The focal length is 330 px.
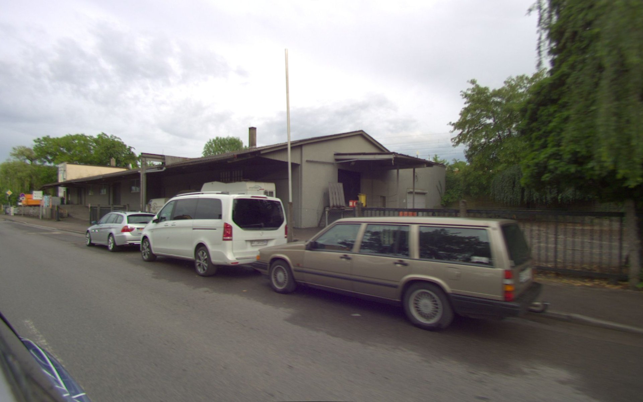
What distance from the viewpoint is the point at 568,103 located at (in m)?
6.32

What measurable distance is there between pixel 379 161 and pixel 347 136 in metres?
3.25

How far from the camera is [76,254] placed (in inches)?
446

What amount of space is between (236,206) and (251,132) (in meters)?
17.9

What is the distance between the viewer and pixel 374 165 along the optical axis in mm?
26336

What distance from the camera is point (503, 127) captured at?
120 ft

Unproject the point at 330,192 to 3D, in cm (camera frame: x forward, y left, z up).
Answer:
(2120, -90, 46)

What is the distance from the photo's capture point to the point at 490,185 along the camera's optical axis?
3330cm

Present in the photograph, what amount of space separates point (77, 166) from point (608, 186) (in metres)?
65.0

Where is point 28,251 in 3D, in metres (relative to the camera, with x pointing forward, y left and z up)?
(11.85, 10.19, -1.78)

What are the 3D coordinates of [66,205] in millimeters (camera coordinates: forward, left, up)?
(44324, 33228, -772)

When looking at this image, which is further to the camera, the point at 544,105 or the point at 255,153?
the point at 255,153

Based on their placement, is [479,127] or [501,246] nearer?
[501,246]

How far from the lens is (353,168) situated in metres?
24.3

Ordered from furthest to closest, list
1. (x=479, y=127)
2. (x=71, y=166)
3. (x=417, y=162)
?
1. (x=71, y=166)
2. (x=479, y=127)
3. (x=417, y=162)

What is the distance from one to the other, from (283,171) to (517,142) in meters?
22.7

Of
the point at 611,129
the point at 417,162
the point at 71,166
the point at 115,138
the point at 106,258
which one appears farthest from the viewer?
the point at 115,138

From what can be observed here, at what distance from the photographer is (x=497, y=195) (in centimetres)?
2990

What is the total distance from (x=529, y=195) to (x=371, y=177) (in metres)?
13.9

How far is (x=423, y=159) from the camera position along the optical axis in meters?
22.5

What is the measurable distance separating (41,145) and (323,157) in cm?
6691

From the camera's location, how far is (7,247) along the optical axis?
13081 millimetres

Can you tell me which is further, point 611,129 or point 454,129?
point 454,129
